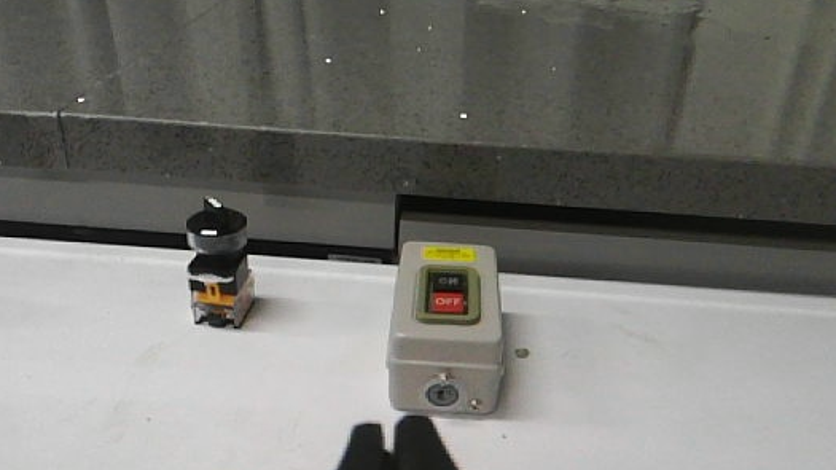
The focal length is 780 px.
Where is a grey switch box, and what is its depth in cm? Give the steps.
Pixel: (445, 348)
Edges: (390, 328), (500, 328)
Size in the image = 500 - 390 = 110 px
True size ≈ 5.5 cm
Depth = focal length · true size / size in the image = 780 · 5.5 / 110 = 39.0 cm
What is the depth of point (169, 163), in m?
0.518
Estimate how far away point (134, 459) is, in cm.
37.7
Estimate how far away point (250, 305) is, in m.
0.494
